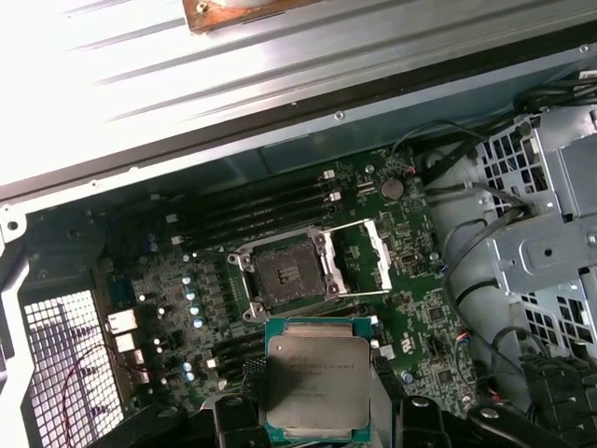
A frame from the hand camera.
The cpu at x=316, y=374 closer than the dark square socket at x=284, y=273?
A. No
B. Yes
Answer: B. Yes
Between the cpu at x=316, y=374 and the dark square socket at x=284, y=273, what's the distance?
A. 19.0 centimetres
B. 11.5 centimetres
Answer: A. 19.0 centimetres
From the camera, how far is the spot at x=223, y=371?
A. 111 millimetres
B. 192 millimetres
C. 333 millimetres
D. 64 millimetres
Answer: C. 333 millimetres
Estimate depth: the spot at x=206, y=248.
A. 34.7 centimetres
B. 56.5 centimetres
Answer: A. 34.7 centimetres
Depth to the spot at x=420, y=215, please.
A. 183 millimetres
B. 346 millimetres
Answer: B. 346 millimetres
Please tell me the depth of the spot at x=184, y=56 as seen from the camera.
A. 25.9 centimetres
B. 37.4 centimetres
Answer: B. 37.4 centimetres
